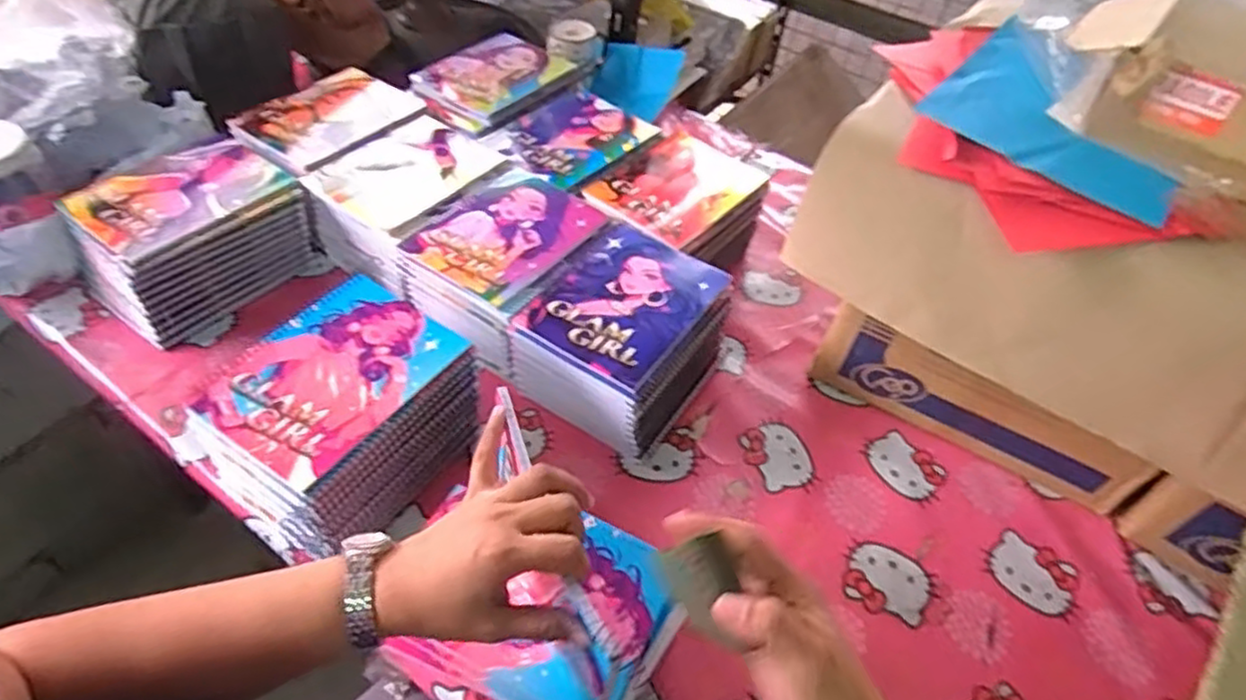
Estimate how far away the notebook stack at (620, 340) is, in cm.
78.9
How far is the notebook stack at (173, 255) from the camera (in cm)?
83.4
